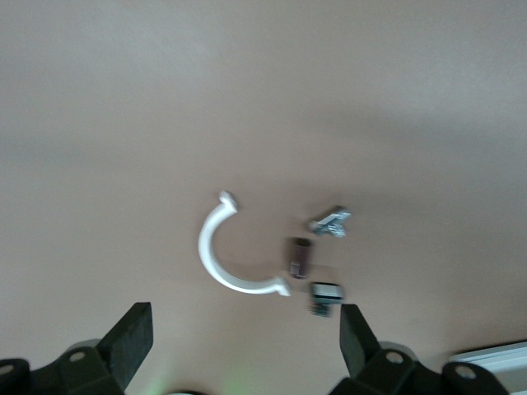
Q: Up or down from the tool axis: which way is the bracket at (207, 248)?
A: It's down in the gripper's frame.
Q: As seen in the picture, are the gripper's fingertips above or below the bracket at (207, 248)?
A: The gripper's fingertips appear below the bracket at (207, 248) in the picture.
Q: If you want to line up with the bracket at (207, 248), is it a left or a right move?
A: It's left for the bracket at (207, 248).
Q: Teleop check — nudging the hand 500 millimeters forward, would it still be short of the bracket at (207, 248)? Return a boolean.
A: false
